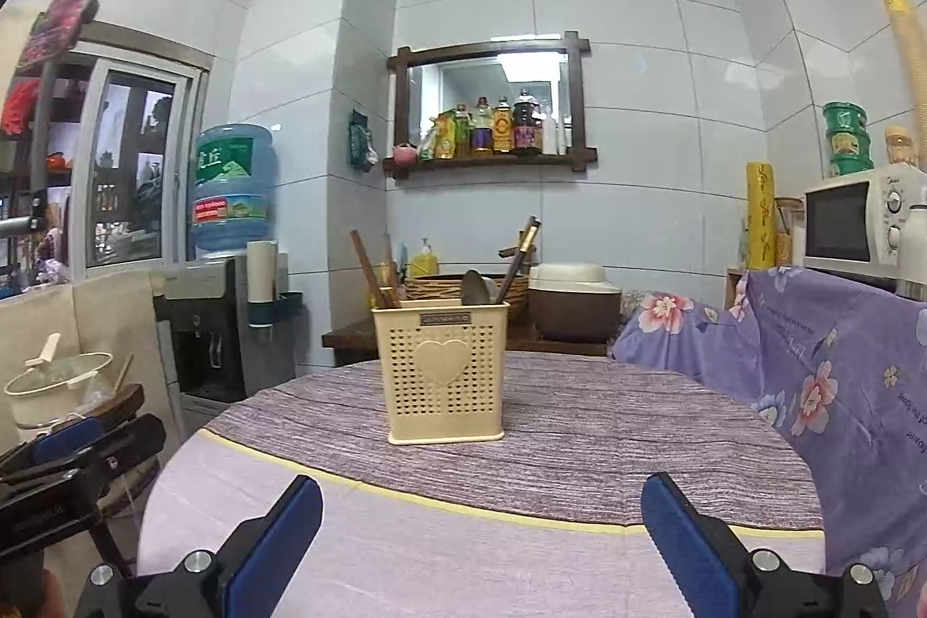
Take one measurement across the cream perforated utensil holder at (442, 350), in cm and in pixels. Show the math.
Real size ≈ 13.0 cm
Edges: (382, 374), (503, 368)
Size in the image = √((503 - 382)² + (374 - 368)²) = 121 px
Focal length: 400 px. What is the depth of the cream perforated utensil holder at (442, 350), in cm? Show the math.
Depth = focal length · real size / size in the image = 400 · 13.0 / 121 = 43.0 cm
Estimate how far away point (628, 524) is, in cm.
28.9
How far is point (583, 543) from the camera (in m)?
0.272
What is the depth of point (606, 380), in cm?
64.0
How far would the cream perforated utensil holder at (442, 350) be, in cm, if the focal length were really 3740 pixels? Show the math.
Depth = focal length · real size / size in the image = 3740 · 13.0 / 121 = 401.8 cm
